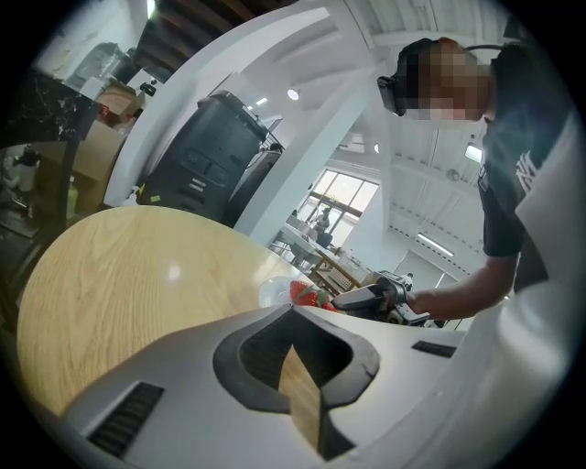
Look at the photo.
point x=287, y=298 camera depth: 20 centimetres
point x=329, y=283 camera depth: 75 centimetres
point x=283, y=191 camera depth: 81 centimetres
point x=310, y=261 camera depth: 82 centimetres
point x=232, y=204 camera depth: 119 centimetres
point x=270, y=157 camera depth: 112 centimetres
